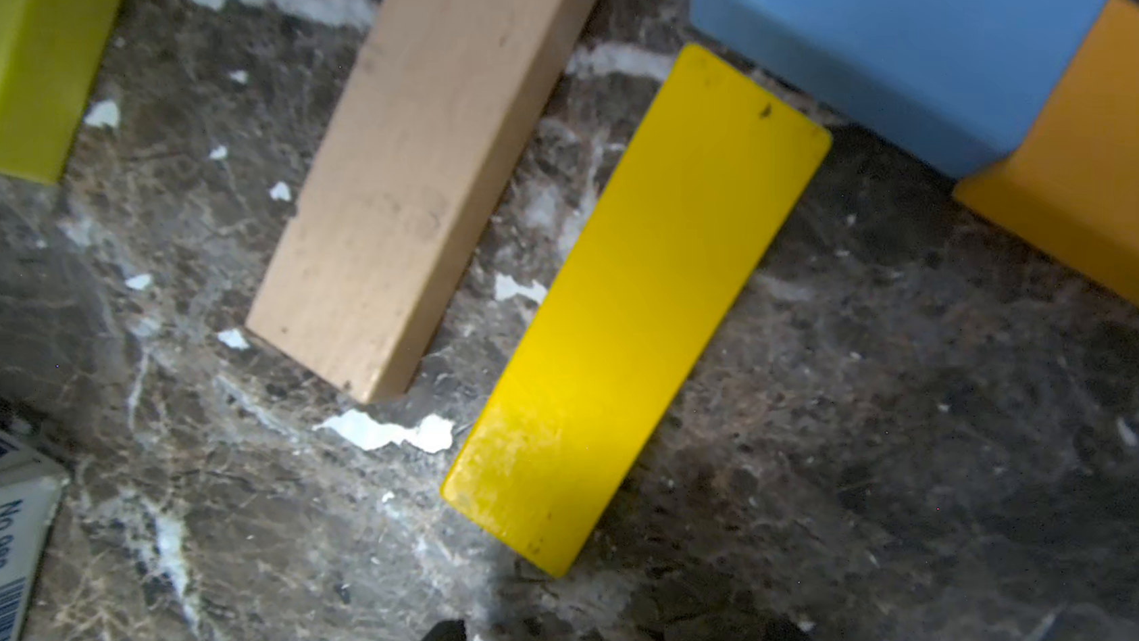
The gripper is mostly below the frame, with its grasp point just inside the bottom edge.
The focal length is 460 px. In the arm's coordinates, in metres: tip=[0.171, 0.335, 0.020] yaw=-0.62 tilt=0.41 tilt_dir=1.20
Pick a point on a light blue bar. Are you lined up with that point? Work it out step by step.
Light blue bar: pixel (901, 55)
Where the gripper would land: (617, 614)
Error right in the image ≈ 0.048 m
Error up in the image ≈ 0.102 m
Image right, in the arm's axes = (cos(yaw), sin(yaw)) = (cos(-0.62), sin(-0.62)) = (0.814, -0.581)
Image up, in the arm's axes = (-sin(yaw), cos(yaw)) = (0.581, 0.814)
Move = error right * image right + error up * image up = 0.048 * (0.814, -0.581) + 0.102 * (0.581, 0.814) = (0.098, 0.055) m
New position = tip + move = (0.171, 0.335) + (0.098, 0.055) = (0.269, 0.390) m
Length of the move = sqrt(0.098^2 + 0.055^2) = 0.112 m
Lined up (within 0.02 m)? 0.112 >= 0.02, so no
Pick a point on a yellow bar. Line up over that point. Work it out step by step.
Yellow bar: pixel (636, 307)
Where the gripper would land: (617, 614)
Error right in the image ≈ 0.005 m
Error up in the image ≈ 0.064 m
Image right, in the arm's axes = (cos(yaw), sin(yaw)) = (cos(-0.62), sin(-0.62)) = (0.814, -0.581)
Image up, in the arm's axes = (-sin(yaw), cos(yaw)) = (0.581, 0.814)
Move = error right * image right + error up * image up = 0.005 * (0.814, -0.581) + 0.064 * (0.581, 0.814) = (0.041, 0.049) m
New position = tip + move = (0.171, 0.335) + (0.041, 0.049) = (0.212, 0.384) m
Length of the move = sqrt(0.041^2 + 0.049^2) = 0.064 m
Already lined up (within 0.02 m)? 0.064 >= 0.02, so no
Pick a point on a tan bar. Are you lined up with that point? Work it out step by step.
Tan bar: pixel (418, 182)
Where the gripper would land: (617, 614)
Error right in the image ≈ -0.036 m
Error up in the image ≈ 0.085 m
Image right, in the arm's axes = (cos(yaw), sin(yaw)) = (cos(-0.62), sin(-0.62)) = (0.814, -0.581)
Image up, in the arm's axes = (-sin(yaw), cos(yaw)) = (0.581, 0.814)
Move = error right * image right + error up * image up = -0.036 * (0.814, -0.581) + 0.085 * (0.581, 0.814) = (0.020, 0.090) m
New position = tip + move = (0.171, 0.335) + (0.020, 0.090) = (0.191, 0.425) m
Length of the move = sqrt(0.020^2 + 0.090^2) = 0.092 m
Lined up (within 0.02 m)? 0.092 >= 0.02, so no
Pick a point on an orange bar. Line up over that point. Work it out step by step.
Orange bar: pixel (1125, 174)
Where the gripper would land: (617, 614)
Error right in the image ≈ 0.084 m
Error up in the image ≈ 0.084 m
Image right, in the arm's axes = (cos(yaw), sin(yaw)) = (cos(-0.62), sin(-0.62)) = (0.814, -0.581)
Image up, in the arm's axes = (-sin(yaw), cos(yaw)) = (0.581, 0.814)
Move = error right * image right + error up * image up = 0.084 * (0.814, -0.581) + 0.084 * (0.581, 0.814) = (0.117, 0.020) m
New position = tip + move = (0.171, 0.335) + (0.117, 0.020) = (0.288, 0.355) m
Length of the move = sqrt(0.117^2 + 0.020^2) = 0.119 m
Already lined up (within 0.02 m)? 0.119 >= 0.02, so no
